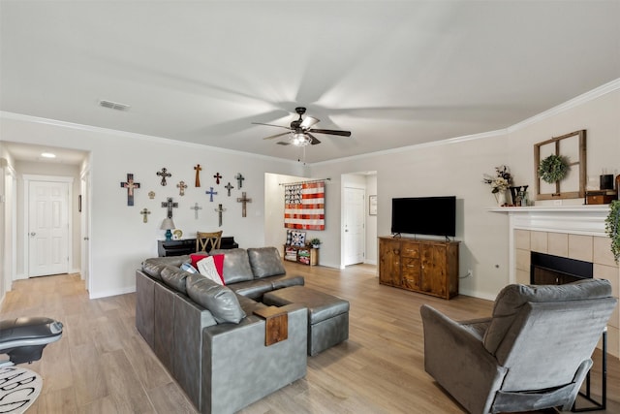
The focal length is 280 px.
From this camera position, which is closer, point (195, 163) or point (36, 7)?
point (36, 7)

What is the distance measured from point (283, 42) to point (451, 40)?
4.14 ft

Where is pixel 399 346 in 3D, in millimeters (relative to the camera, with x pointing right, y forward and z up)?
(938, 2949, -1460)

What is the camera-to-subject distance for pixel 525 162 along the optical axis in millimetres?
4051

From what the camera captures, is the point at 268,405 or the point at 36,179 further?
the point at 36,179

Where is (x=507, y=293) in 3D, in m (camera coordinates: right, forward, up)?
(1.20, 1.72, -0.53)

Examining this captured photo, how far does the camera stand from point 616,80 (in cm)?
273

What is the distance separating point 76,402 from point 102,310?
7.12 ft

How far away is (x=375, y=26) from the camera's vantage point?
197 cm

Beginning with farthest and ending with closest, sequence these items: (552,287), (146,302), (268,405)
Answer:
1. (146,302)
2. (268,405)
3. (552,287)

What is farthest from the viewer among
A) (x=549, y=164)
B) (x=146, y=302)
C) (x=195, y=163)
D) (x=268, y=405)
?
(x=195, y=163)

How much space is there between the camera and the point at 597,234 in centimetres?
287

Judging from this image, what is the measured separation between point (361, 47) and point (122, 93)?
261 centimetres

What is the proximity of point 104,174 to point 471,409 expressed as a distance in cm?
547

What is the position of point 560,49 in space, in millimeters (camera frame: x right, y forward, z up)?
(1980, 2229, 1241)

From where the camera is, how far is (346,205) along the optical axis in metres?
6.88

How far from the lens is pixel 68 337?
10.2ft

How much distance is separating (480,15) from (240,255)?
3.54 meters

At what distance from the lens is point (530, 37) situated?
2072 millimetres

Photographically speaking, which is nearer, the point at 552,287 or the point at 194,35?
the point at 552,287

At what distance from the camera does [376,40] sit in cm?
210

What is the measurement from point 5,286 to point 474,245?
757 cm

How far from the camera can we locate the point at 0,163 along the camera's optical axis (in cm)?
391
